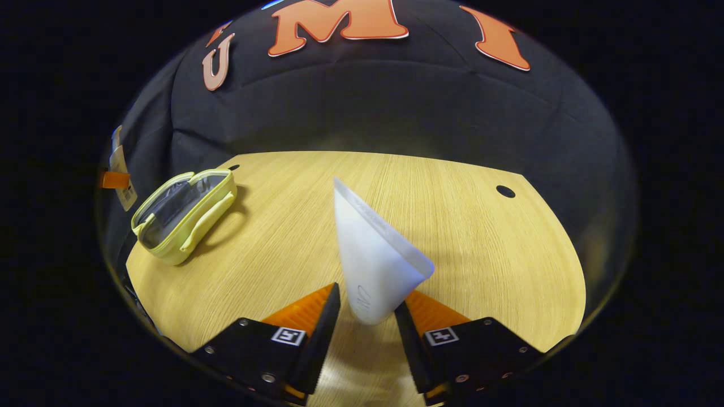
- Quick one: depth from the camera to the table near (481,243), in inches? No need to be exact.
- Depth: 9 in.
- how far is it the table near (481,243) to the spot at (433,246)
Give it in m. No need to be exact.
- My estimate is 0.08 m.
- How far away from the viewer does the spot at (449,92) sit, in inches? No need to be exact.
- Estimated at 12 in.
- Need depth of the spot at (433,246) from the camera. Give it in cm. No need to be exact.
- That's 24 cm.
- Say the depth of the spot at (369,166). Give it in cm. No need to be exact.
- Roughly 44 cm from the viewpoint.
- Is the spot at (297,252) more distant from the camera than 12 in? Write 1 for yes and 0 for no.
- 0
